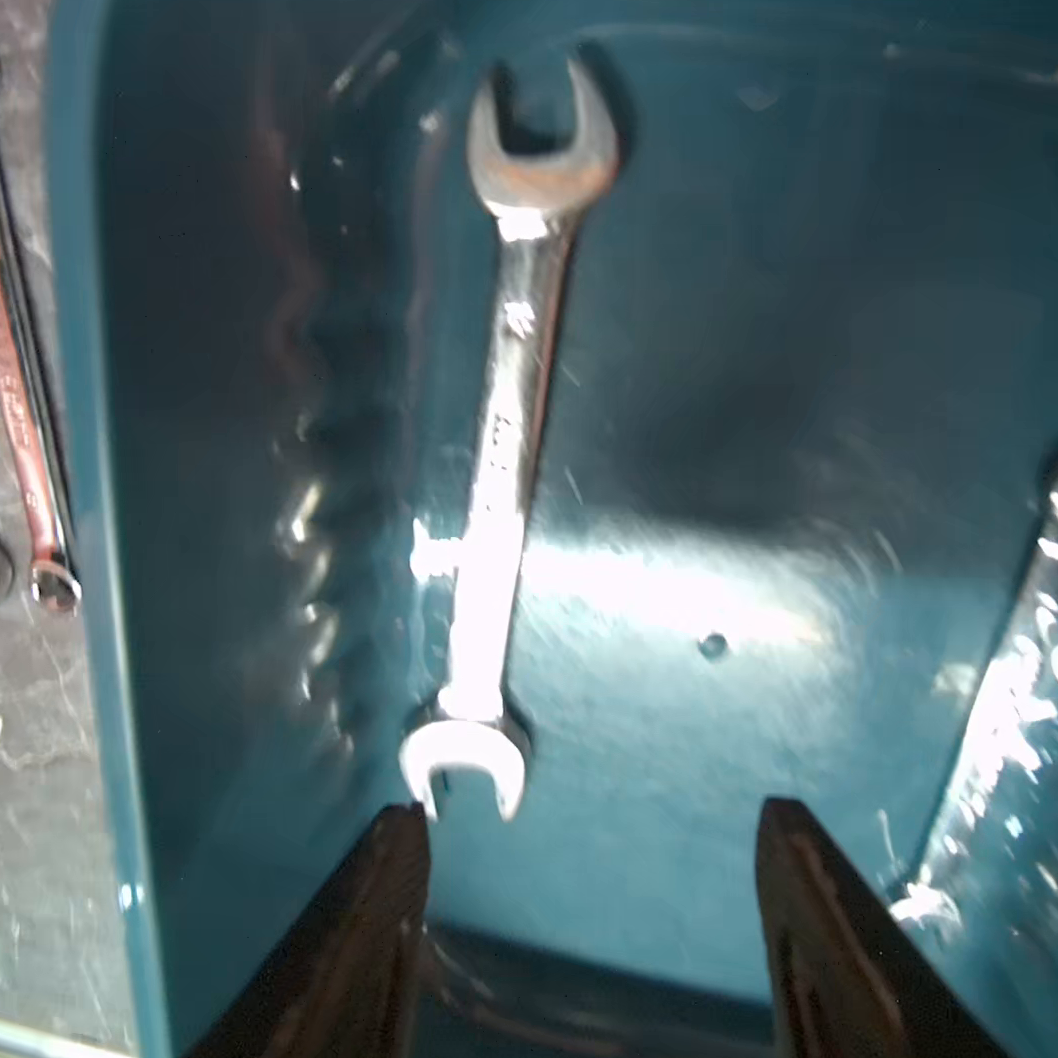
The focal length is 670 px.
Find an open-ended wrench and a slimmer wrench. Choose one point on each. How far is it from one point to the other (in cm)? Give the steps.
Open-ended wrench: pixel (510, 412), depth ≈ 13.4 cm
Slimmer wrench: pixel (1027, 661), depth ≈ 13.3 cm
Difference in the image plane ≈ 11.2 cm
Depth difference = 13.4 − 13.3 = 0.1 cm
Distance = √(difference in the image plane² + depth difference²) = √(11.2² + 0.1²) = 11.2 cm
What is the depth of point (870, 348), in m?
0.123
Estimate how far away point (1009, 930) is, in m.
0.135
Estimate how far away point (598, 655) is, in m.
0.148
